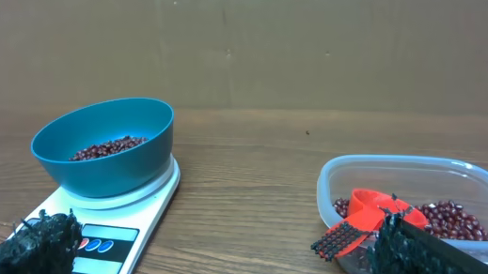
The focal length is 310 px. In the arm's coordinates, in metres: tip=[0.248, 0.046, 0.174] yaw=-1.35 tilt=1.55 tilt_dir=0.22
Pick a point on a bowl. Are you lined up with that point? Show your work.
Bowl: at (102, 147)
Where the gripper would land if lowered vertically: below the picture
Gap right in the picture ≈ -0.192 m
Gap up in the picture ≈ 0.292 m
Picture right, in the arm's axes = (cos(yaw), sin(yaw)) = (cos(-1.35), sin(-1.35)) = (0.219, -0.976)
Picture up, in the arm's axes = (-sin(yaw), cos(yaw)) = (0.976, 0.219)
Move = gap right · picture right + gap up · picture up = -0.192 · (0.219, -0.976) + 0.292 · (0.976, 0.219) = (0.243, 0.251) m
Target = tip + move = (0.248, 0.046) + (0.243, 0.251) = (0.491, 0.297) m
Length of the move = √(0.243² + 0.251²) = 0.349 m
Lined up (within 0.02 m)? 0.349 ≥ 0.02, so no
